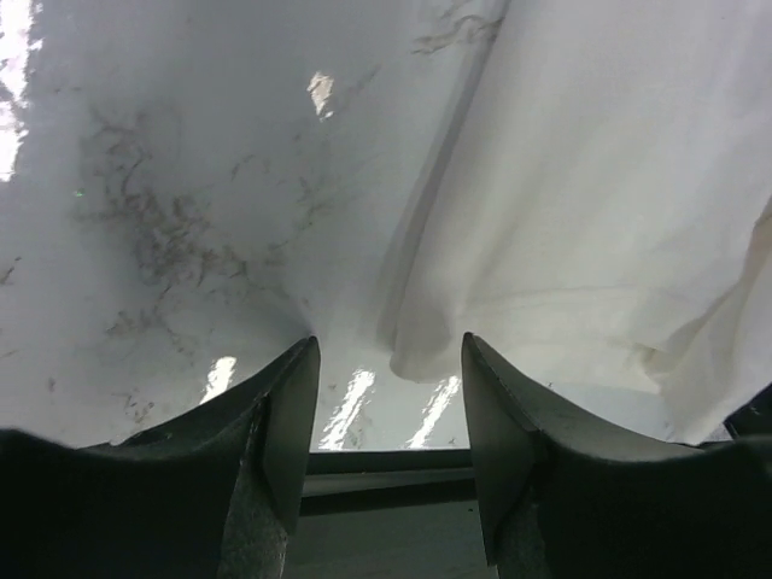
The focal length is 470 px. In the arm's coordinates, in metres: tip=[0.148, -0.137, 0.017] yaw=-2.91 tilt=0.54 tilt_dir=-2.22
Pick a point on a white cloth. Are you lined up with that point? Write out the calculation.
White cloth: at (604, 192)
Going straight down, the gripper lands at: (372, 329)
Gap right in the picture: about 0.084 m
Gap up in the picture: about 0.038 m
Picture right, in the arm's axes = (cos(yaw), sin(yaw)) = (cos(-2.91), sin(-2.91)) = (-0.973, -0.230)
Picture up, in the arm's axes = (-sin(yaw), cos(yaw)) = (0.230, -0.973)
Move = gap right * picture right + gap up * picture up = 0.084 * (-0.973, -0.230) + 0.038 * (0.230, -0.973) = (-0.073, -0.056) m
New position = tip + move = (0.148, -0.137) + (-0.073, -0.056) = (0.075, -0.193) m
Distance to move = sqrt((-0.073)^2 + (-0.056)^2) = 0.092 m
Lined up (within 0.02 m)? 0.092 >= 0.02, so no
